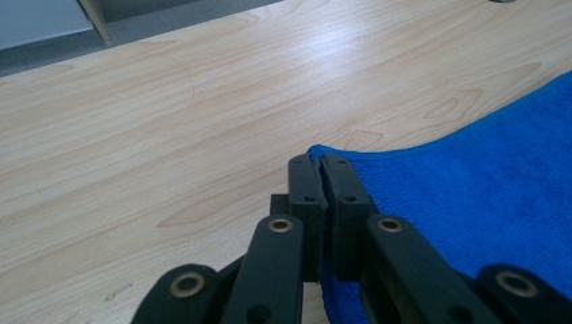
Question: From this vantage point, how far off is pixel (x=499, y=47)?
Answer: Roughly 10.3 inches from the viewpoint.

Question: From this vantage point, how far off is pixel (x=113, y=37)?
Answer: Roughly 47.2 inches from the viewpoint.

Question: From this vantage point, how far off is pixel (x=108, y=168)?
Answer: Roughly 7.5 inches from the viewpoint.

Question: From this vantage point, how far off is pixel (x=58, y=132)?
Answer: Roughly 8.1 inches from the viewpoint.

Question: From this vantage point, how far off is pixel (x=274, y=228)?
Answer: Roughly 2.9 inches from the viewpoint.

